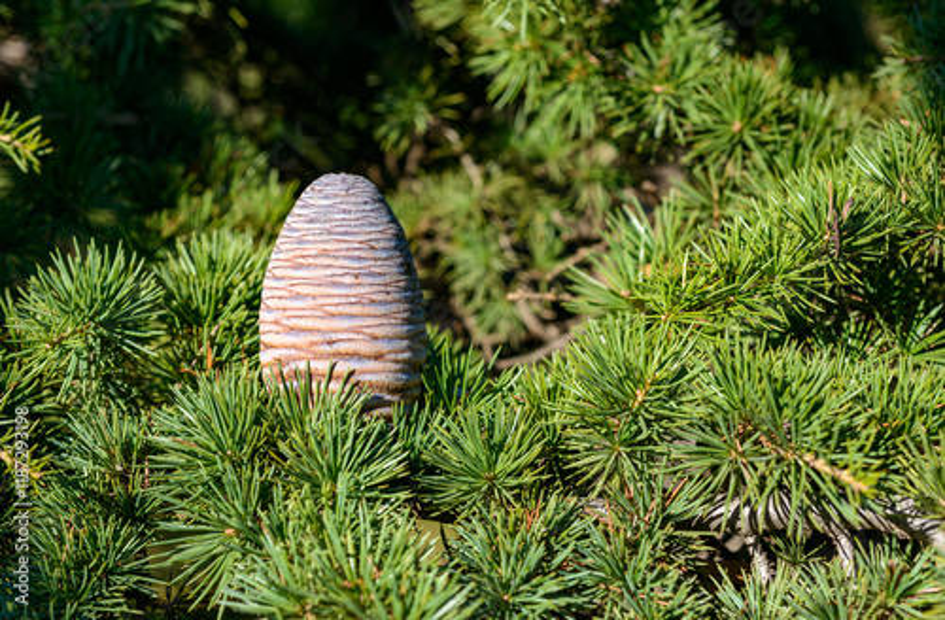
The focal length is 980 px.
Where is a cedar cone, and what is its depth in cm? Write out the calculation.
Position in the image: (344, 293)
Endpoints: (318, 178), (375, 411)
Span in pixels = √((375 - 318)² + (411 - 178)²) = 240 px
Real span ≈ 7.7 cm
Depth = focal length · real span / span in pixels = 980 · 7.7 / 240 = 31.4 cm
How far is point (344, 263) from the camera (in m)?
0.315
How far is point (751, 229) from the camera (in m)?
0.343
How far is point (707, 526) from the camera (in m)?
0.327
